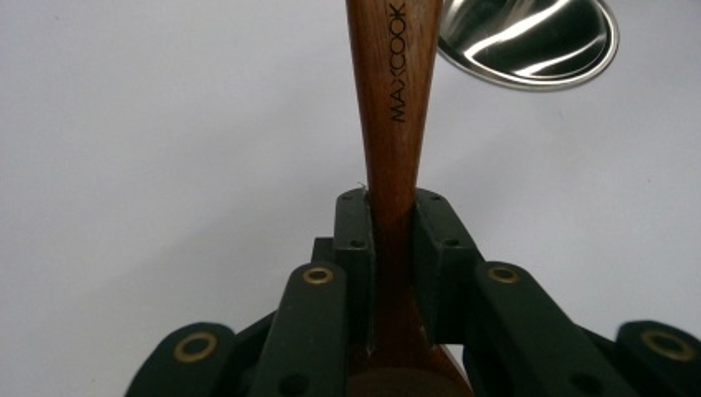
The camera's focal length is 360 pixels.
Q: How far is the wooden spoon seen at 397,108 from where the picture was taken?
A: Roughly 81 mm from the viewpoint.
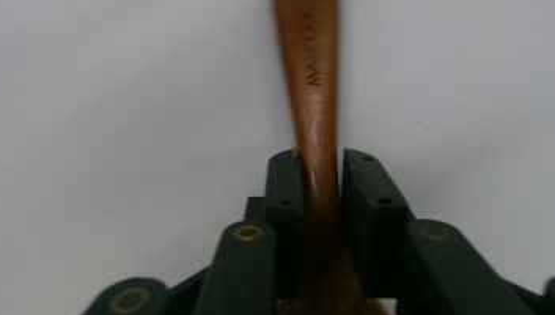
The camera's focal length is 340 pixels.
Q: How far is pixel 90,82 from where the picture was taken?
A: Roughly 125 mm from the viewpoint.
